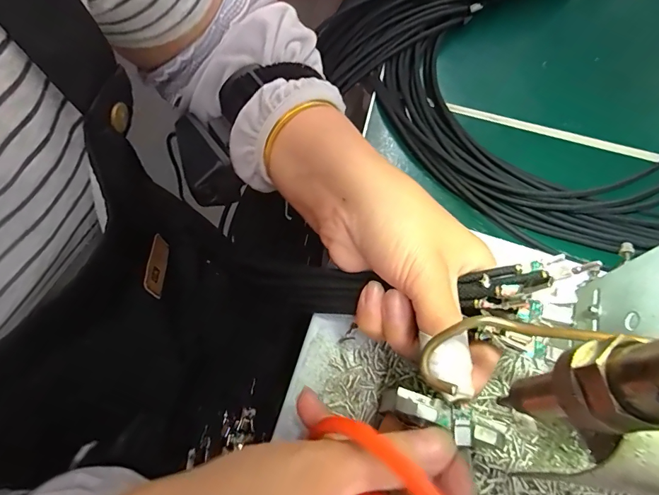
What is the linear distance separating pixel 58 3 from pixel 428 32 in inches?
10.64

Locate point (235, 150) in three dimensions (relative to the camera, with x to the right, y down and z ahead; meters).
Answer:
(-0.057, -0.058, 0.245)

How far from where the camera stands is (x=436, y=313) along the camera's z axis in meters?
0.172

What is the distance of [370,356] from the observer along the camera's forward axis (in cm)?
22.4

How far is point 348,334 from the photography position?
230 mm

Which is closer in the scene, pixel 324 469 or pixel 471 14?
pixel 324 469

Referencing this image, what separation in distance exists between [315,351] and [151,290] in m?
0.187

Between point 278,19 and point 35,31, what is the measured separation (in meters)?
0.141

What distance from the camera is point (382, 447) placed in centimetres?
14.5

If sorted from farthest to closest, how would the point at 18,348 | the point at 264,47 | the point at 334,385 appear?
1. the point at 18,348
2. the point at 264,47
3. the point at 334,385

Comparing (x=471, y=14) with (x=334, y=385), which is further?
(x=471, y=14)

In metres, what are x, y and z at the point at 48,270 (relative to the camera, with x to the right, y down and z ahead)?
(-0.155, 0.013, 0.225)

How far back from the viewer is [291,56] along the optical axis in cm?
25.5

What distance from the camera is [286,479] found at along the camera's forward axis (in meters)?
0.147

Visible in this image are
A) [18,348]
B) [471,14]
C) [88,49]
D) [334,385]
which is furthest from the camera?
[471,14]

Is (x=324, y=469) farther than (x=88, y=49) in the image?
No

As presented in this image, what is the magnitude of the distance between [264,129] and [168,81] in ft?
0.314

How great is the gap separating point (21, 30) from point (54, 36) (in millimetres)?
11

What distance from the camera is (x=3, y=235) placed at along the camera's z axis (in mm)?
201

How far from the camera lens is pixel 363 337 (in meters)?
0.229

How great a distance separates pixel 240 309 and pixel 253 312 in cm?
1.4

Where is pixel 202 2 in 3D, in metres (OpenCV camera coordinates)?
(-0.072, -0.140, 0.234)

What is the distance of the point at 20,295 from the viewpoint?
0.216 m
